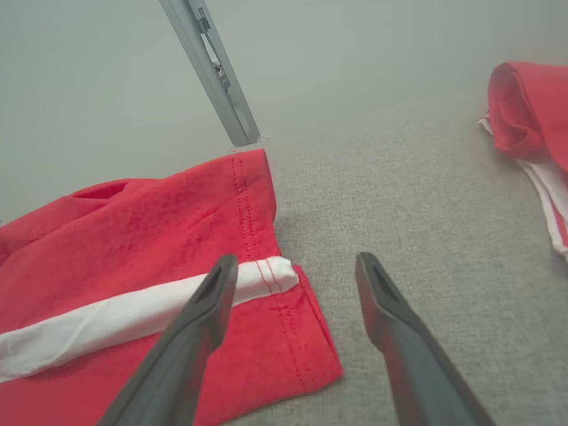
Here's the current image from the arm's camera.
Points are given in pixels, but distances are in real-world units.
Operator: How far from the point at column 419, row 284 is the point at column 558, row 326?
Robot: Approximately 5.9 centimeters
Operator: How far into the scene is the point at column 558, row 326, counting from the camera?
Robot: Approximately 11.1 centimeters
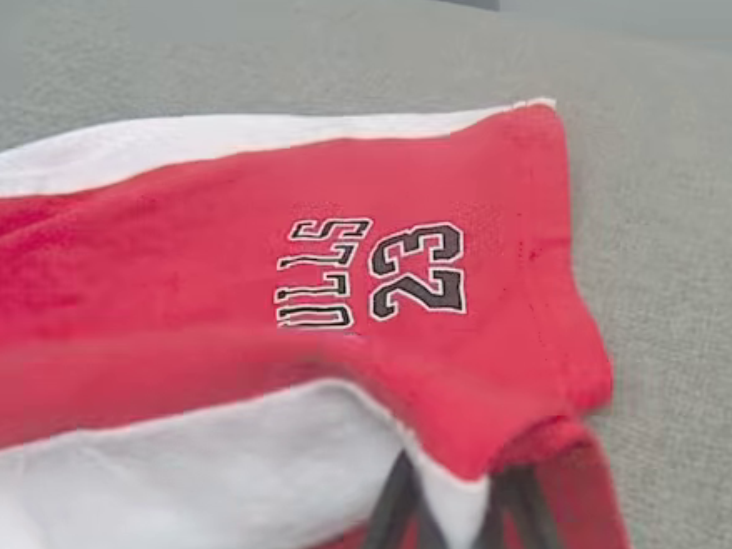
Operator: How far from the point at column 492, row 196 is the point at column 366, row 129?
Robot: Approximately 5.7 centimeters
Operator: How far into the scene is the point at column 394, row 74, counting from the camera?
Robot: Approximately 36.4 centimeters
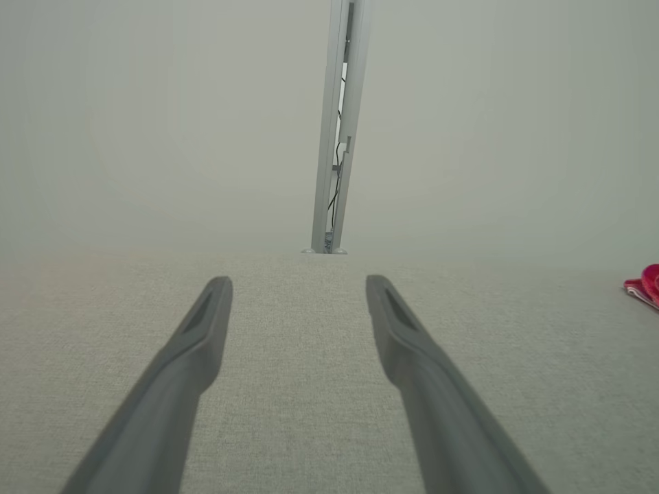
Operator: How far from the point at column 62, row 390 is the point at column 286, row 437?
Robot: Approximately 16.7 centimeters
Operator: How far into the scene is the point at column 365, row 19, counting from the camera?
Robot: Approximately 62.6 centimeters
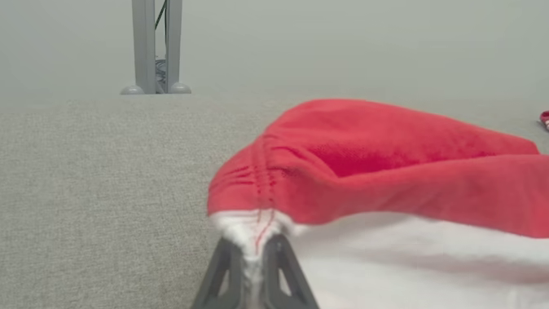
Operator: How far from the point at column 329, row 68 is the point at column 486, row 52?
Robot: Approximately 33.8 centimeters
Operator: How far into the scene is the point at column 4, row 259, counting from the camera?
Robot: Approximately 17.7 centimeters
